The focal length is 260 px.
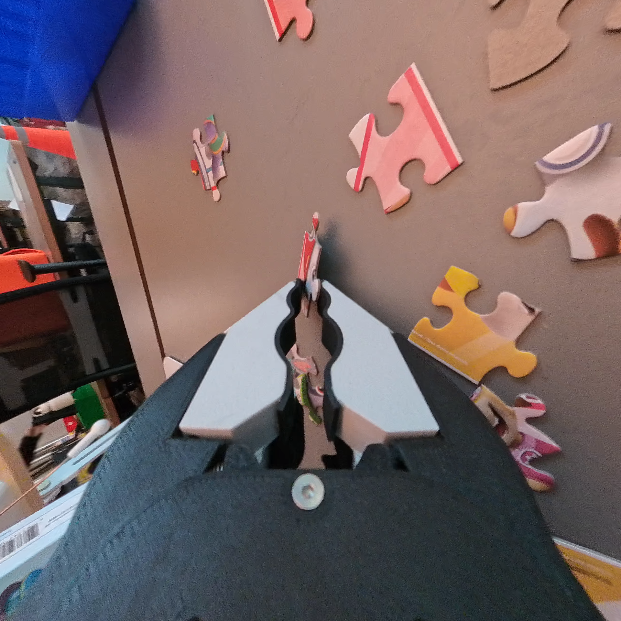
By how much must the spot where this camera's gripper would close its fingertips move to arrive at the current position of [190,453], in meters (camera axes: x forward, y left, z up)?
(-0.093, 0.027, -0.048)

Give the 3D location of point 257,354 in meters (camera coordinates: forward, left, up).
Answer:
(0.086, 0.017, -0.014)

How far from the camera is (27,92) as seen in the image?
278 millimetres

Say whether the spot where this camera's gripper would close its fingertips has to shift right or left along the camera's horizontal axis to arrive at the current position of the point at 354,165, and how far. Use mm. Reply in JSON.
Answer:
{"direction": "right", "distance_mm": 21}

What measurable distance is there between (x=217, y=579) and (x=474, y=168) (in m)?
0.13

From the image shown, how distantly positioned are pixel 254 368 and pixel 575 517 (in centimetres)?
13.7

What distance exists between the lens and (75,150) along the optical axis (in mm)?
393

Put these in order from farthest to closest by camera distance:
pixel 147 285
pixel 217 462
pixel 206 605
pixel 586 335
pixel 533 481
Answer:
1. pixel 147 285
2. pixel 533 481
3. pixel 586 335
4. pixel 217 462
5. pixel 206 605

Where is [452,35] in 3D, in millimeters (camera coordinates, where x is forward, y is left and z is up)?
(88, -48, 92)

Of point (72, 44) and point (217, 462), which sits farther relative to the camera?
point (72, 44)

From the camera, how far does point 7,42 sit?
211mm

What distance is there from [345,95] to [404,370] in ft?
0.40

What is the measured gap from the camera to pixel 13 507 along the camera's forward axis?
0.18m

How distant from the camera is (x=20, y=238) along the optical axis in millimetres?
2934

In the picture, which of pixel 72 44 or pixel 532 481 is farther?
pixel 72 44

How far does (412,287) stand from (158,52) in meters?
0.25

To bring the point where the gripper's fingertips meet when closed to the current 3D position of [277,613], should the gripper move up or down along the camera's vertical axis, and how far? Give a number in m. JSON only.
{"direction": "down", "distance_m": 0.058}

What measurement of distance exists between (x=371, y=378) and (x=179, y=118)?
0.788 ft

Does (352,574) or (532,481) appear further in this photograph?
(532,481)

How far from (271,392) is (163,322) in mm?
327

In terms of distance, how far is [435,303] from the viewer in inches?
4.50

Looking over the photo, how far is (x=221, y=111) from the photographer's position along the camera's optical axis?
0.17m

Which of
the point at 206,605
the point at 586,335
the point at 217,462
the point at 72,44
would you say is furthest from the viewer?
the point at 72,44

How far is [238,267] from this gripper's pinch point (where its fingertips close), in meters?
0.08

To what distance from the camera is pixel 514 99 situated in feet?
0.27

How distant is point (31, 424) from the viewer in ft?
5.64

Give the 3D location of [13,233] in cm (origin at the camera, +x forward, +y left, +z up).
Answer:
(286.6, 327.1, 85.2)
